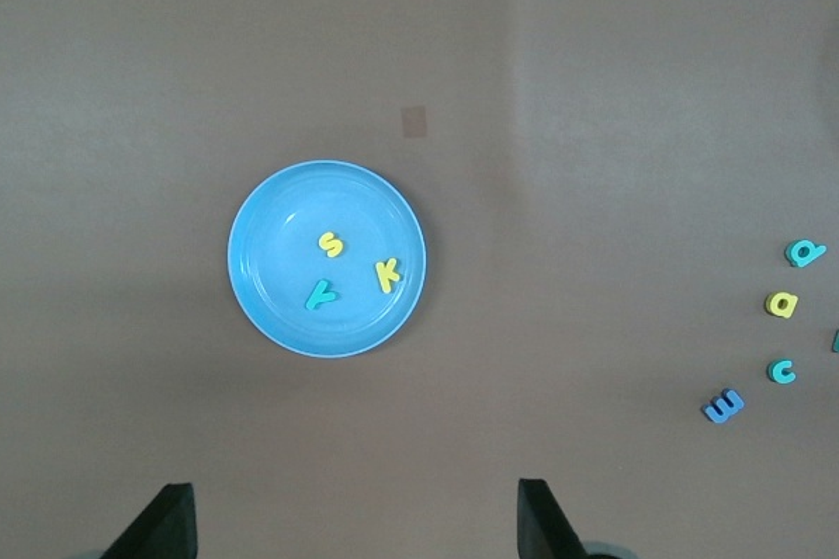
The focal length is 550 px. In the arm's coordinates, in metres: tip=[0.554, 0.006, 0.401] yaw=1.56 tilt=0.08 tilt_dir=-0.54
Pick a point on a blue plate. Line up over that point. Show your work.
Blue plate: pixel (319, 233)
Spot straight below the gripper: (400, 283)
Error right in the picture ≈ -0.082 m
Error up in the picture ≈ 0.052 m
Picture right, in the arm's axes = (cos(yaw), sin(yaw)) = (cos(1.56), sin(1.56)) = (0.011, 1.000)
Picture up, in the arm's axes = (-sin(yaw), cos(yaw)) = (-1.000, 0.011)
Move = error right * picture right + error up * picture up = -0.082 * (0.011, 1.000) + 0.052 * (-1.000, 0.011) = (-0.053, -0.081) m
New position = tip + move = (0.554, 0.006) + (-0.053, -0.081) = (0.501, -0.075) m
Length of the move = sqrt((-0.053)^2 + (-0.081)^2) = 0.097 m
Lined up to begin with (within 0.02 m)? 0.097 >= 0.02, so no
